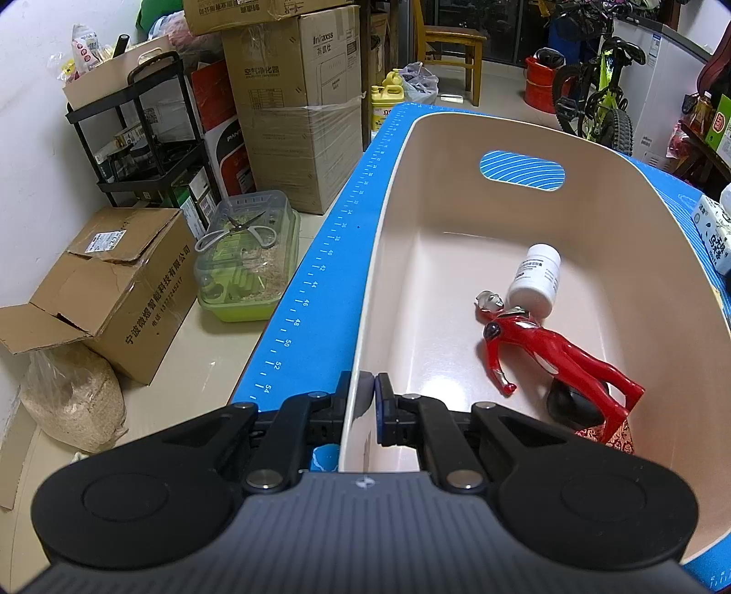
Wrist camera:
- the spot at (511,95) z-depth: 181cm.
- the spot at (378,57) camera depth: 122cm.
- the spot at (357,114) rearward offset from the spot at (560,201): 76cm.
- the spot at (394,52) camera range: 146cm.
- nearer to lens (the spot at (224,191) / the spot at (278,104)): The spot at (278,104).
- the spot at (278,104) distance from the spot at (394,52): 112cm.
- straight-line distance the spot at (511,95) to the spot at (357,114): 145cm.
